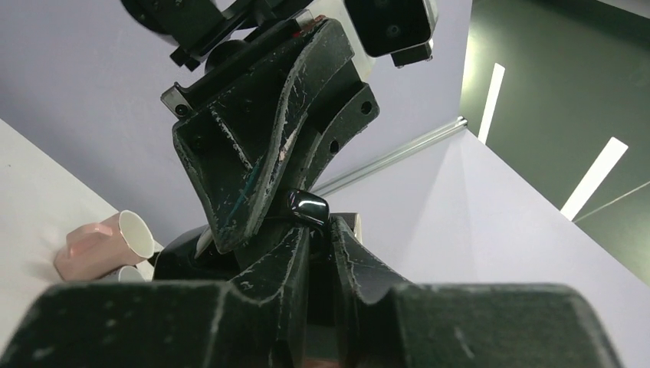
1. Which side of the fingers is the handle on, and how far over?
For the handle: 31 cm left.
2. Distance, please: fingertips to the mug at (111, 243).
Estimated at 44 cm.
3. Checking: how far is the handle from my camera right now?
About 44 cm from the camera.
